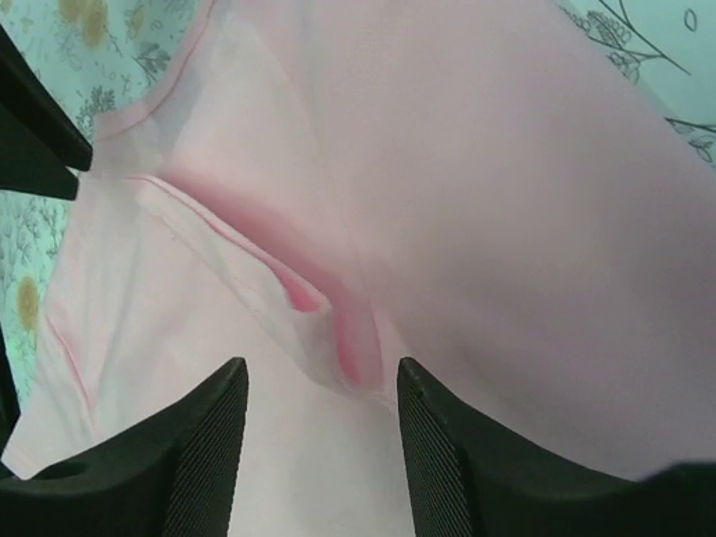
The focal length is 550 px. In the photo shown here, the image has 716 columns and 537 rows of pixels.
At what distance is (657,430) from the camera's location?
0.147m

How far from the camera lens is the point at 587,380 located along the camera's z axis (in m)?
0.158

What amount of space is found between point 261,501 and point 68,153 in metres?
0.178

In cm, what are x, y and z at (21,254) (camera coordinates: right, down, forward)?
(-25.5, -1.1, 39.7)

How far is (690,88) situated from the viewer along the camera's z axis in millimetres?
147

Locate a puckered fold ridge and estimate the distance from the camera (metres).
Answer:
(333,332), 0.200 metres

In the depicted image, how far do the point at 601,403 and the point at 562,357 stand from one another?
1.6cm

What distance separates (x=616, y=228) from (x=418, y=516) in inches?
3.76

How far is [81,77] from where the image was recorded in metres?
0.345

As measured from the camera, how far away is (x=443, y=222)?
187 millimetres

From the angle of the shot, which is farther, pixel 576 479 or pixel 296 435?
pixel 296 435

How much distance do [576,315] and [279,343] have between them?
11.0 cm

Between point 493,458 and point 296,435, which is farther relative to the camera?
point 296,435

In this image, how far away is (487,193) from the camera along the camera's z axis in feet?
0.585

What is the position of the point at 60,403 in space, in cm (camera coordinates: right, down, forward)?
(-20.3, 9.2, 35.4)

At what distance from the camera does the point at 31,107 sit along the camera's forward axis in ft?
0.720

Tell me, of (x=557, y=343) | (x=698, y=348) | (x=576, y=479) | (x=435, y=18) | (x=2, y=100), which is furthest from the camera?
(x=2, y=100)

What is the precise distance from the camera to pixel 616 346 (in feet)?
0.504
